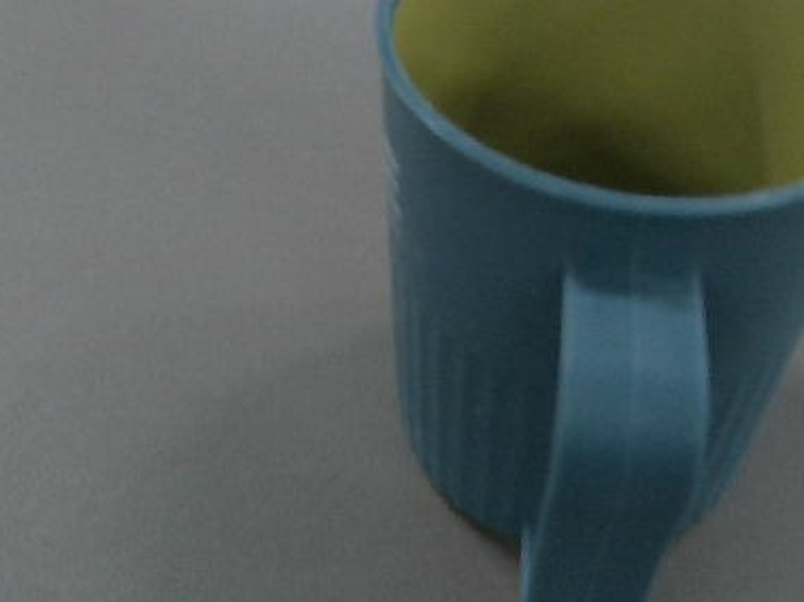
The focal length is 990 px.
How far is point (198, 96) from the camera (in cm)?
29.2
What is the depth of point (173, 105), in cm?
28.9
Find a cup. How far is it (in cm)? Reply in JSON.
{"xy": [647, 103], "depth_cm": 20.1}
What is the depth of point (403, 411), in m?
0.21
